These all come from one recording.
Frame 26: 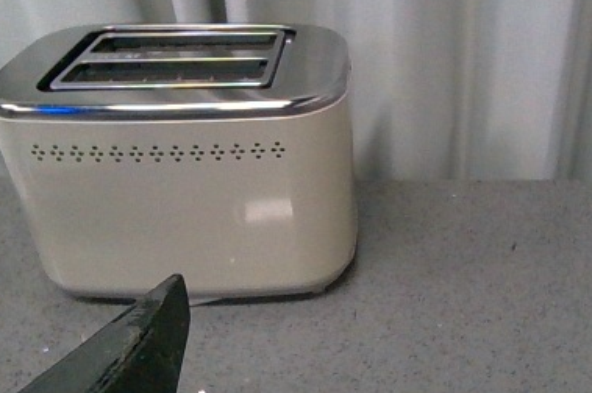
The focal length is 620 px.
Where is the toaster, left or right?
left
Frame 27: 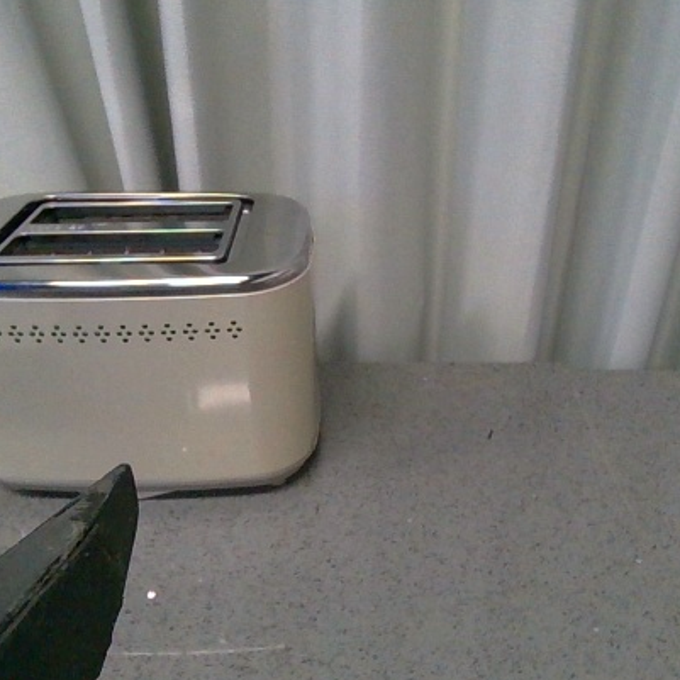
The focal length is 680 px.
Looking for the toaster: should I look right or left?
left
